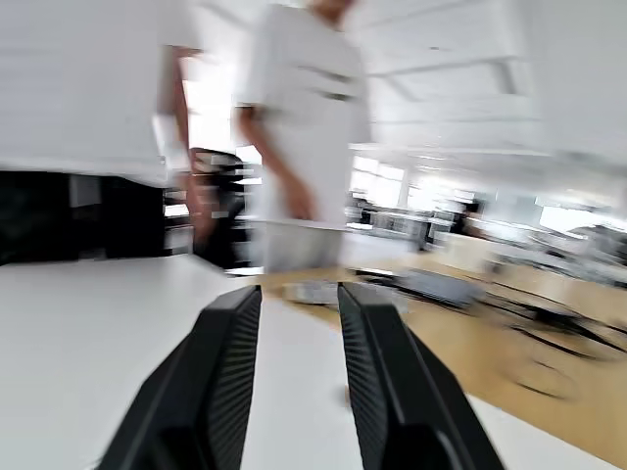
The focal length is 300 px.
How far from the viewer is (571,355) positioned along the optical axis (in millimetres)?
517

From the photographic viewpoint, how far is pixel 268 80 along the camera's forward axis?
0.76 metres

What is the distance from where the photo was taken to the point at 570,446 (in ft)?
0.99

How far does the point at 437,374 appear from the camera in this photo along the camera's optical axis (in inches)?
2.48

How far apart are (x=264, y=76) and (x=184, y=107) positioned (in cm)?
21.3

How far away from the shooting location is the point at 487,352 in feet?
1.60

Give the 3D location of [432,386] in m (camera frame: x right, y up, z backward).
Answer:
(0.025, -0.026, -0.060)

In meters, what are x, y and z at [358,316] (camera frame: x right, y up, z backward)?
(0.012, -0.015, -0.076)

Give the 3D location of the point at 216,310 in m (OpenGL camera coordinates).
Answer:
(-0.024, -0.014, -0.076)

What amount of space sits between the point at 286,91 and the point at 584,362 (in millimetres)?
856

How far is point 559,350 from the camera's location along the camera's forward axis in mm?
539

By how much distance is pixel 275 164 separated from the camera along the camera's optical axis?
0.81 m

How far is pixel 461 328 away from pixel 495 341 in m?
0.06

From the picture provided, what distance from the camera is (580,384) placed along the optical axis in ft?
1.42

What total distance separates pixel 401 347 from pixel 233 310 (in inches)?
1.63

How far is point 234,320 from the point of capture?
0.241 ft

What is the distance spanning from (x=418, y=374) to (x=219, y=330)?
0.04 m
